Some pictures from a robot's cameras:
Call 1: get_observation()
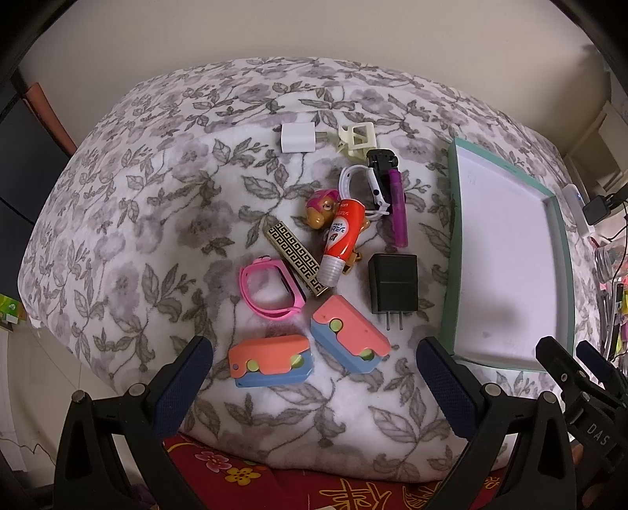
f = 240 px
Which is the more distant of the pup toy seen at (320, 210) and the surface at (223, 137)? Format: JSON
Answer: {"answer": "surface at (223, 137)"}
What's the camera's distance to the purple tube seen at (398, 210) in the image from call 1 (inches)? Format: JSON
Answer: {"answer_in": 8.9}
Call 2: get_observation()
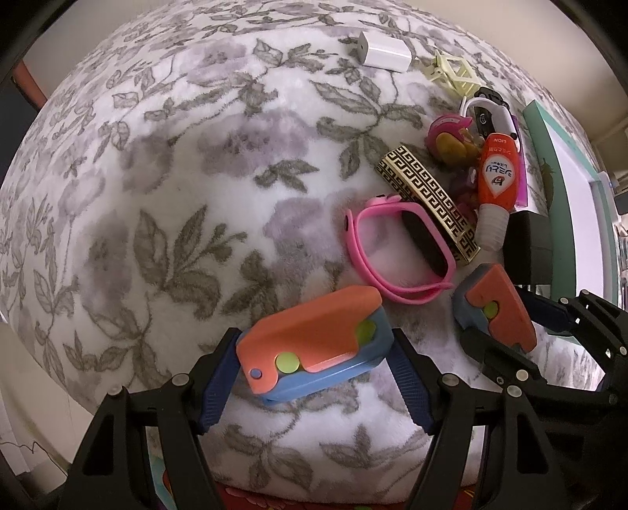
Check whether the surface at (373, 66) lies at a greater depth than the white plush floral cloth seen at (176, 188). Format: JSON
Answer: {"answer": true}
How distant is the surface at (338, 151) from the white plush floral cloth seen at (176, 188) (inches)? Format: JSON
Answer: {"answer_in": 4.1}
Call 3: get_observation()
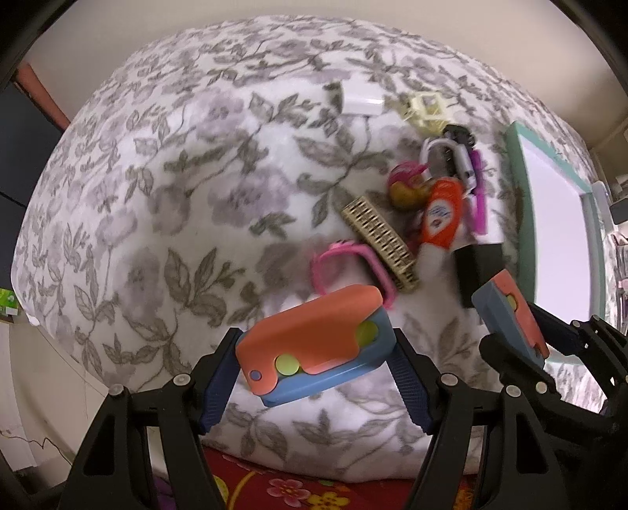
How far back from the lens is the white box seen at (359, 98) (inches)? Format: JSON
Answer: {"answer_in": 7.6}
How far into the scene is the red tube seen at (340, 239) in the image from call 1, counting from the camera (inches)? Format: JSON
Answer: {"answer_in": 7.6}
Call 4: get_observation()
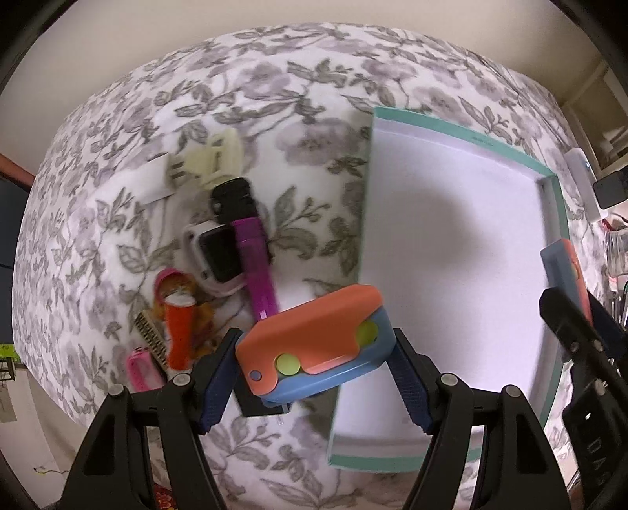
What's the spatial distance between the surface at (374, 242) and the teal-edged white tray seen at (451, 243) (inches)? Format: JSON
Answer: {"answer_in": 2.7}
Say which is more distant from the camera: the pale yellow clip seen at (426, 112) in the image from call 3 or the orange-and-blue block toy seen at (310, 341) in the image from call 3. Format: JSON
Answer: {"answer": "pale yellow clip"}
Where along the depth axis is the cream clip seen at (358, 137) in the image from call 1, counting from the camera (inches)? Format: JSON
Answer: {"answer_in": 10.2}
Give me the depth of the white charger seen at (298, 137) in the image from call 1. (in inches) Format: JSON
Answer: {"answer_in": 10.2}
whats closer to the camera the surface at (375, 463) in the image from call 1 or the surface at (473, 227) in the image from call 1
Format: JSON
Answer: {"answer": "surface at (375, 463) in the image from call 1"}
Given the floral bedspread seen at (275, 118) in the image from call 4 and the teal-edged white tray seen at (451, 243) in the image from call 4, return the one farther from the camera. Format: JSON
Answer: {"answer": "floral bedspread"}
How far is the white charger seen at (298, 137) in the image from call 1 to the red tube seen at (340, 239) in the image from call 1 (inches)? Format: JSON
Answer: {"answer_in": 6.1}
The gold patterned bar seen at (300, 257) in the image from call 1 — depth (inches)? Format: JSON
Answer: {"answer_in": 8.6}
